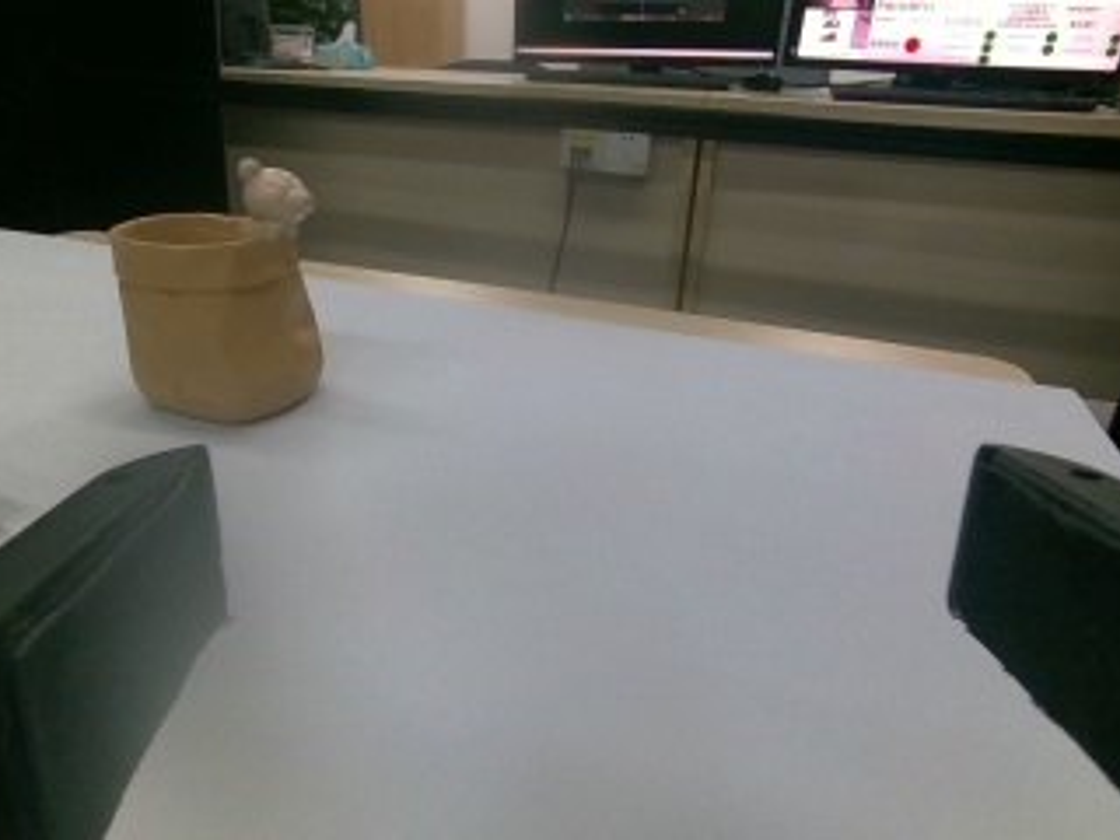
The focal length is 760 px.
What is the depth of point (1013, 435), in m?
0.339
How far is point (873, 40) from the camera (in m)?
1.510
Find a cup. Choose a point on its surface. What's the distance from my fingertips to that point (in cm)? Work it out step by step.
Where the fingertips would meet: pixel (577, 463), depth: about 11.2 cm
Cup: pixel (215, 306), depth: about 30.8 cm
Ahead = object depth - fingertip depth = 30.8 - 11.2 = 19.6 cm
Right of the fingertips: about -13.1 cm
Down from the fingertips: about -5.2 cm
Straight-line distance = sqrt(ahead^2 + right^2 + down^2) = sqrt(19.6^2 + (-13.1)^2 + (-5.2)^2) = 24.1 cm
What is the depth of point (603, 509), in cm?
28.0
